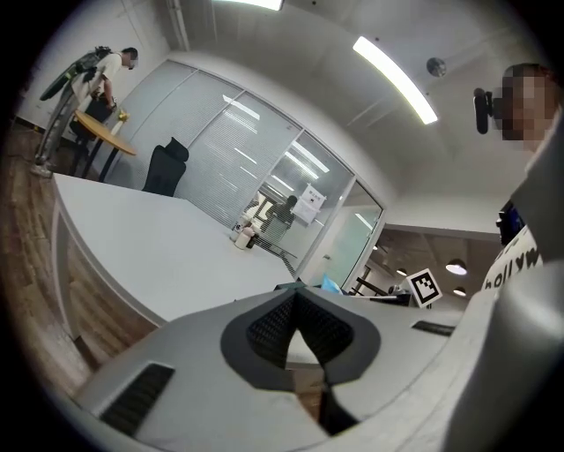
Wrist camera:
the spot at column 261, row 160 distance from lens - 1569 mm
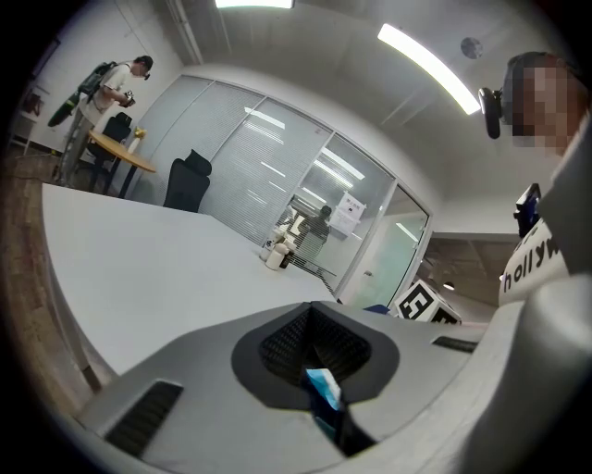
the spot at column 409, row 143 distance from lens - 1706 mm
